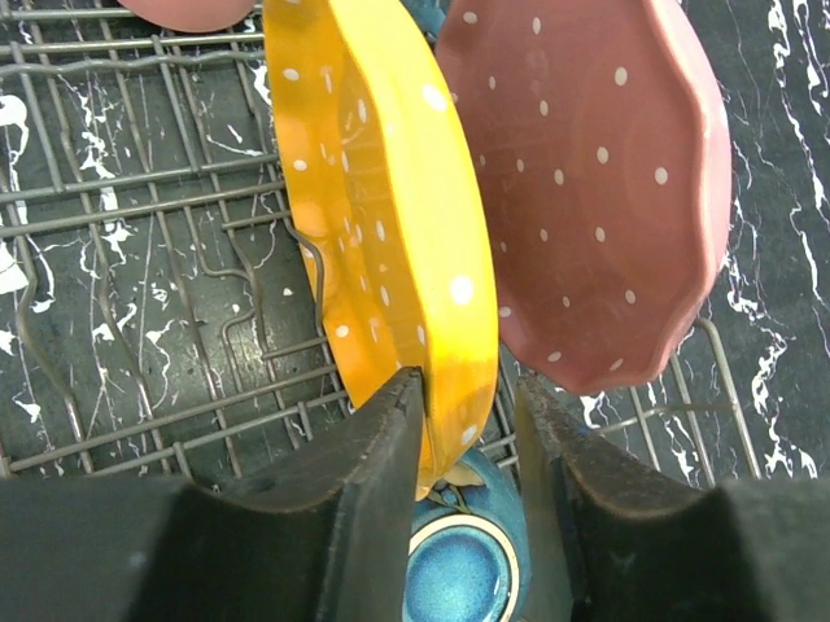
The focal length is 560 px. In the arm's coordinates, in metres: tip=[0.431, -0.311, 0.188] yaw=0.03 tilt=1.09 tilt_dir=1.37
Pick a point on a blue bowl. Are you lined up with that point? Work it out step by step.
Blue bowl: pixel (468, 569)
Going straight down, the gripper lands at: (467, 382)
Gap right in the image ≈ 0.041 m
Gap up in the image ≈ -0.074 m
Image right, in the arm's axes = (cos(yaw), sin(yaw)) = (cos(0.03), sin(0.03)) = (1.000, 0.030)
Image up, in the arm's axes = (-sin(yaw), cos(yaw)) = (-0.030, 1.000)
Move = gap right · image right + gap up · image up = 0.041 · (1.000, 0.030) + (-0.074) · (-0.030, 1.000) = (0.043, -0.073) m
Goal = tip + move = (0.431, -0.311) + (0.043, -0.073) = (0.474, -0.384) m
Distance to move = √(0.043² + (-0.073)²) = 0.085 m
Lined up (within 0.02 m)? 0.085 ≥ 0.02, so no
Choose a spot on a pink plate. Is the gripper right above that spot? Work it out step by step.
Pink plate: pixel (580, 77)
Going straight down, the gripper lands at: (467, 382)
Gap right in the image ≈ 0.053 m
Gap up in the image ≈ 0.114 m
Image right, in the arm's axes = (cos(yaw), sin(yaw)) = (cos(0.03), sin(0.03)) = (1.000, 0.030)
Image up, in the arm's axes = (-sin(yaw), cos(yaw)) = (-0.030, 1.000)
Move = gap right · image right + gap up · image up = 0.053 · (1.000, 0.030) + 0.114 · (-0.030, 1.000) = (0.050, 0.116) m
Goal = tip + move = (0.431, -0.311) + (0.050, 0.116) = (0.481, -0.195) m
Distance to move = √(0.050² + 0.116²) = 0.126 m
Lined up (within 0.02 m)? 0.126 ≥ 0.02, so no
